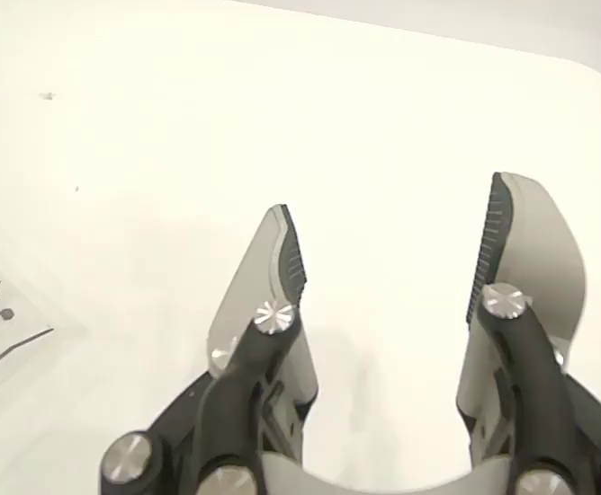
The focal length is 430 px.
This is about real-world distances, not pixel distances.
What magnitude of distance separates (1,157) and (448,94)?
0.33m

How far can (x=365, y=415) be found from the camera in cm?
20.7

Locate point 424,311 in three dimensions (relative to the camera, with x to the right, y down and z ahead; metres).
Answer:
(0.072, 0.035, 0.234)

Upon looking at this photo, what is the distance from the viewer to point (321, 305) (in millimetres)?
239

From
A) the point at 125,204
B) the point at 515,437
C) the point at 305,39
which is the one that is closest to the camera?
the point at 515,437

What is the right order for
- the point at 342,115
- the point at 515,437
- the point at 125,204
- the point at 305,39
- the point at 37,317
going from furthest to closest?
1. the point at 305,39
2. the point at 342,115
3. the point at 125,204
4. the point at 37,317
5. the point at 515,437

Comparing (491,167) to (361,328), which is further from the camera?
(491,167)

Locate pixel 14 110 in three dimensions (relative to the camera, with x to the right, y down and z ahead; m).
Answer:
(-0.206, -0.101, 0.337)

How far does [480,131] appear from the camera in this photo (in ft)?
1.02

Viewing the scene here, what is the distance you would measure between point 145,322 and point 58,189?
0.12 metres

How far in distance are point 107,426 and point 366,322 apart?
13.0 centimetres

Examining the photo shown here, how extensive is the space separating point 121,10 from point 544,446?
471 mm

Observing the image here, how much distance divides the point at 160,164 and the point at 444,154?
19.8 centimetres

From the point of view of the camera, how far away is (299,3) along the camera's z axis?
1.75 m

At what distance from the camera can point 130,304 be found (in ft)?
0.81

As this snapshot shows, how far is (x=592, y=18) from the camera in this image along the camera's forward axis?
5.687ft

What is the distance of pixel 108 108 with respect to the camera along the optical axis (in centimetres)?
33.4

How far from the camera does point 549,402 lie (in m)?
0.07

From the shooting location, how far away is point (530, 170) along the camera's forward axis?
0.947 ft

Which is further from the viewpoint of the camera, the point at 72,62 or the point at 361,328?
the point at 72,62

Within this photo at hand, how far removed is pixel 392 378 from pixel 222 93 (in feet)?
0.81

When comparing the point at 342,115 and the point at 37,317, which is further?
the point at 342,115

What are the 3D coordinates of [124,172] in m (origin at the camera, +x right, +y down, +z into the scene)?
(-0.111, -0.050, 0.299)
